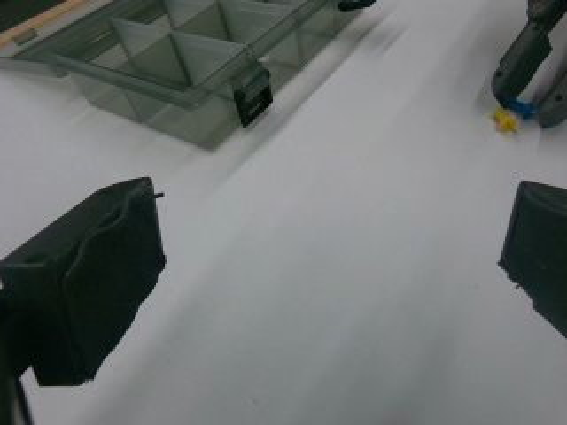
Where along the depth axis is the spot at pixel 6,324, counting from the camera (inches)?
Estimated at 2.6 in.
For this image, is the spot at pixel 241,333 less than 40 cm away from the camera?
yes
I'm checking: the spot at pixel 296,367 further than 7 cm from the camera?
yes
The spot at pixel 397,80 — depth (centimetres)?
About 24.7 cm.
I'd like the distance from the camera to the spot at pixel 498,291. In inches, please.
5.8 in, roughly.
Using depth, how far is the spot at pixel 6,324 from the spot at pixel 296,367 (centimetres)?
Somewhere around 10.1 cm.
